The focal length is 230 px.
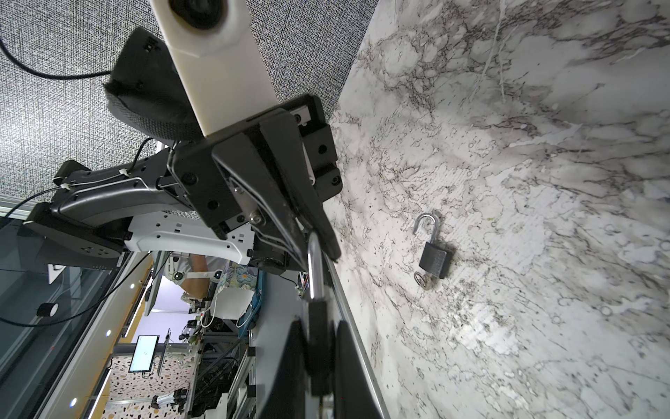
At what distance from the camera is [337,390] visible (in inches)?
2.51

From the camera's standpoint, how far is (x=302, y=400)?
0.062m

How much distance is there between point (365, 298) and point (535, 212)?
0.775 feet

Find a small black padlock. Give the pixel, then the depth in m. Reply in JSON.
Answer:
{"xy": [318, 326], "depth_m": 0.079}

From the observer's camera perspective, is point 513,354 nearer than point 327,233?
No

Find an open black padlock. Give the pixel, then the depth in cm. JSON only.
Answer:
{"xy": [434, 254], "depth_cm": 25.3}

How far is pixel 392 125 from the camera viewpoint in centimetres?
39.2

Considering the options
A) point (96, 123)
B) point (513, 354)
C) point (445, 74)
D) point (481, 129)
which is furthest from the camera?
point (96, 123)

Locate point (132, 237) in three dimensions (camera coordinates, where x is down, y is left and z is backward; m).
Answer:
(0.054, 0.304, -0.370)

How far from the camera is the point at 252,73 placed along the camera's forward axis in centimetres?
13.1

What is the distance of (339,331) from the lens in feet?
0.273

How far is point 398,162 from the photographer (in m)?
0.358

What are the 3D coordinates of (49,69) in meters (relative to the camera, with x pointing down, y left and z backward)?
(-0.270, 0.606, -0.512)

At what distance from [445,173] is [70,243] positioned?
498mm

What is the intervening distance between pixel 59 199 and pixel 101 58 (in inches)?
15.43

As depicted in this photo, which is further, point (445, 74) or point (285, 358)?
point (445, 74)

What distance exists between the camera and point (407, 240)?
1.008ft

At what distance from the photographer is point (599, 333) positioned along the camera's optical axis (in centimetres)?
14.9

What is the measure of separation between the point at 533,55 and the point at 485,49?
0.060 meters
